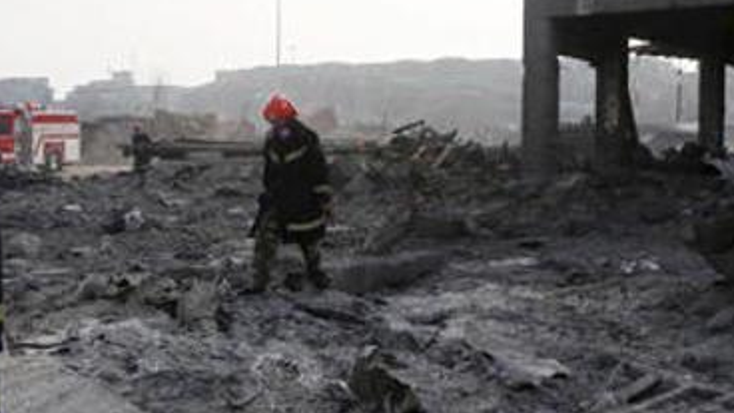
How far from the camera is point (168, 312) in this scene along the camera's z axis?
7171 millimetres

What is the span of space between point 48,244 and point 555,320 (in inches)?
236

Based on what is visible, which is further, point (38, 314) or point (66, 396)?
point (38, 314)

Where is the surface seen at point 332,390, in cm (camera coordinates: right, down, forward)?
(-18, 94, 556)

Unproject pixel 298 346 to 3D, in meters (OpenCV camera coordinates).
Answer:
(-0.43, 0.86, 6.67)

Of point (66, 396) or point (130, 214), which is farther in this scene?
point (130, 214)

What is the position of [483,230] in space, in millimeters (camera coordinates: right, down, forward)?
(1212, 262, 11530)

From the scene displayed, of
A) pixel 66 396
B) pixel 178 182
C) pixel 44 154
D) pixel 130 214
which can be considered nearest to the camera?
pixel 66 396

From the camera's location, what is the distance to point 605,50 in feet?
47.8

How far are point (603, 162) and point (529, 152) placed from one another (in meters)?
1.02

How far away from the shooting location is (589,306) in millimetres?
8144

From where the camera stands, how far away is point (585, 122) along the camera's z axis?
20.8m

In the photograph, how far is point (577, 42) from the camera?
14075mm

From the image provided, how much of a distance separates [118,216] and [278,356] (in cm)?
686

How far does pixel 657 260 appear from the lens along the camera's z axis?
9.77 metres

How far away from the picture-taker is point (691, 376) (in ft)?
20.4

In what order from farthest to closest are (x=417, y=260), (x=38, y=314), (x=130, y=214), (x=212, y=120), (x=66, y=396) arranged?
1. (x=212, y=120)
2. (x=130, y=214)
3. (x=417, y=260)
4. (x=38, y=314)
5. (x=66, y=396)

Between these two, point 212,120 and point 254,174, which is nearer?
point 254,174

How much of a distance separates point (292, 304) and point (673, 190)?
259 inches

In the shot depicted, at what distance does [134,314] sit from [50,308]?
2.31 ft

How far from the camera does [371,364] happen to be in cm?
548

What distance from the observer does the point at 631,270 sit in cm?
932

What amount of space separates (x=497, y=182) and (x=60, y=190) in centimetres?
652
